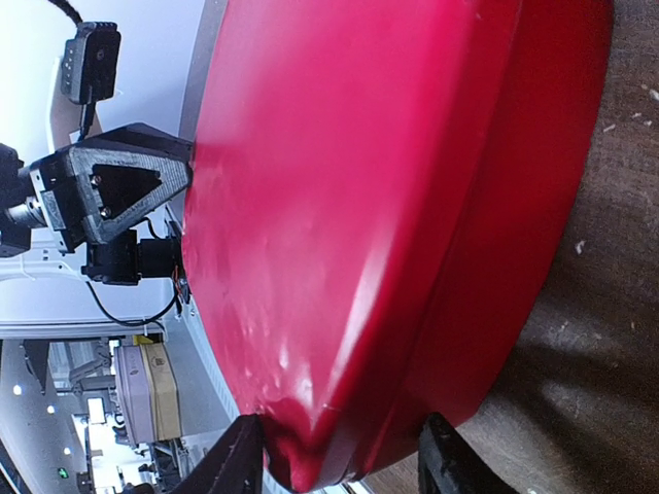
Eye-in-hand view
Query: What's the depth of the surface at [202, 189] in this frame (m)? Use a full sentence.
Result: The camera is separated from the surface at [202, 189] by 0.163 m.
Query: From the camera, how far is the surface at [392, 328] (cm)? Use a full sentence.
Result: The surface at [392, 328] appears at a camera distance of 6.2 cm.
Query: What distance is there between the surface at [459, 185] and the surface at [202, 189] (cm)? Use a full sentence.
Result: The segment joining the surface at [459, 185] and the surface at [202, 189] has a length of 13.9 cm.
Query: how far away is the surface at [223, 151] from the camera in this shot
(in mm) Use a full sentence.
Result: The surface at [223, 151] lies at roughly 134 mm from the camera.
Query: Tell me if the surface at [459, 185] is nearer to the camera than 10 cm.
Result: Yes
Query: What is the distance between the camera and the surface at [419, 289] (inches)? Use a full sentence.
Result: The camera is separated from the surface at [419, 289] by 2.4 in.
